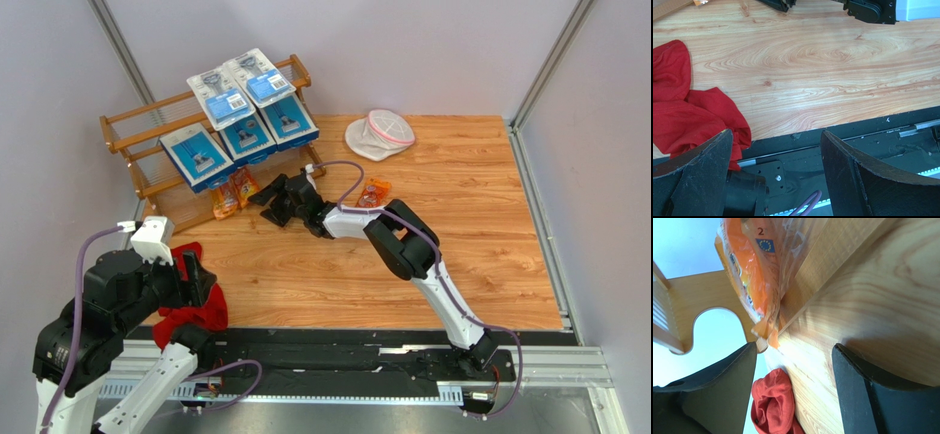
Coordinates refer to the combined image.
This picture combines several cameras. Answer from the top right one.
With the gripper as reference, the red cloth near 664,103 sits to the left.
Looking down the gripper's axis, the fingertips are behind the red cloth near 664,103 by 0.133 m.
